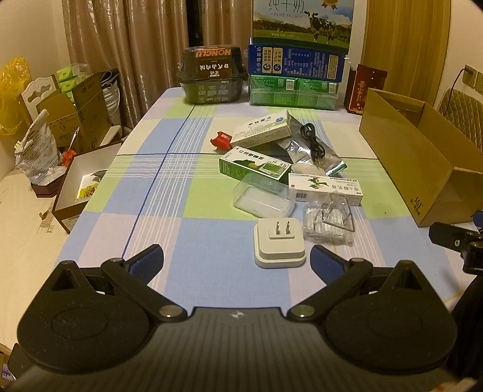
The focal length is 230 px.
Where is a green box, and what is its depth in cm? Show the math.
Pixel: (240, 161)
Endpoints: (220, 157), (287, 179)
Size in pixels = √((287 − 220)² + (179 − 157)²) = 71 px
True size ≈ 12.3 cm
Distance = focal length × true size / size in pixels = 230 × 12.3 / 71 = 39.8 cm
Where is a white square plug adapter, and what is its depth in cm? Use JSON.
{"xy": [277, 237], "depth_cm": 26.5}
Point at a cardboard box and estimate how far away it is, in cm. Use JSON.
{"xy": [423, 168], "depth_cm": 28.2}
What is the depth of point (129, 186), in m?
0.384
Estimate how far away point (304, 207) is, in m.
0.342
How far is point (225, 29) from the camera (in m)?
1.260
